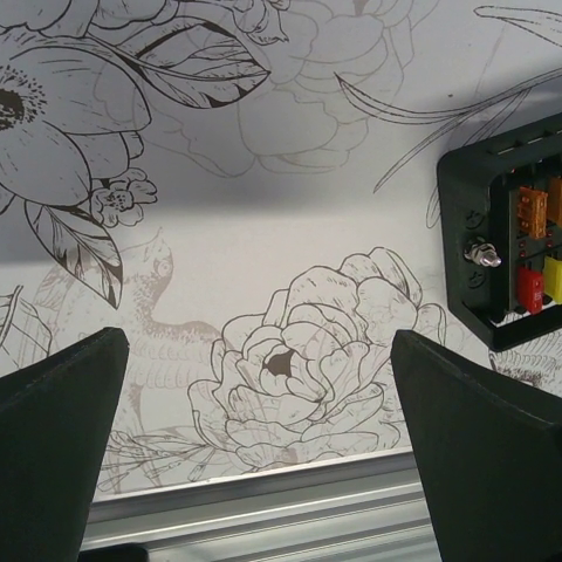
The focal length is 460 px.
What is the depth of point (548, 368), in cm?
26.6
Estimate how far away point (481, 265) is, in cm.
19.0
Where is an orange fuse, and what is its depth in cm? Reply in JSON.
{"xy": [532, 204], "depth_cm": 17.1}
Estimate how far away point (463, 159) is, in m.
0.18
